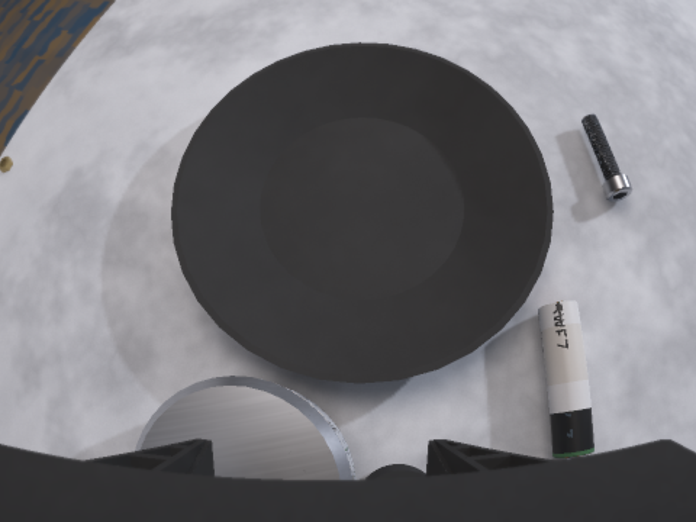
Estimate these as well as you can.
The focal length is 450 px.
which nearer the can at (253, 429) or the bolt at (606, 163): The can
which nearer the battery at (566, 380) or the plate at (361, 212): The battery
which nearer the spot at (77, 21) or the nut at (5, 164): The nut at (5, 164)
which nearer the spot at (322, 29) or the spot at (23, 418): The spot at (23, 418)
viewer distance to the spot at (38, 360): 19 cm
